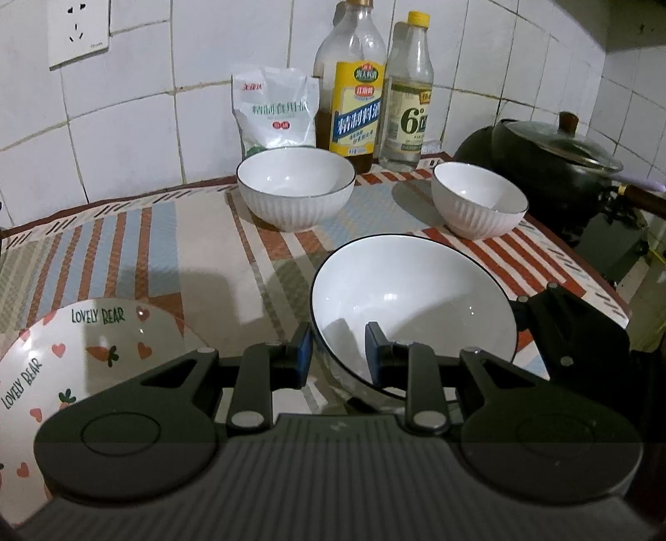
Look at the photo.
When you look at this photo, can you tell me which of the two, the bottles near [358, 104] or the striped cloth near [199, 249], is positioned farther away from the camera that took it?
the bottles
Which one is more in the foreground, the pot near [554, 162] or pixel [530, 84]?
the pot near [554, 162]
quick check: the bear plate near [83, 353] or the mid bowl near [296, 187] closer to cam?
the bear plate
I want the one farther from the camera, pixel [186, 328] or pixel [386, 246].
pixel [386, 246]
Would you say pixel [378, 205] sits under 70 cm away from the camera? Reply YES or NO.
YES
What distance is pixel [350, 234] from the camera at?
around 32.2 cm
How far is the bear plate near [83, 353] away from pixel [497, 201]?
around 44.8 cm
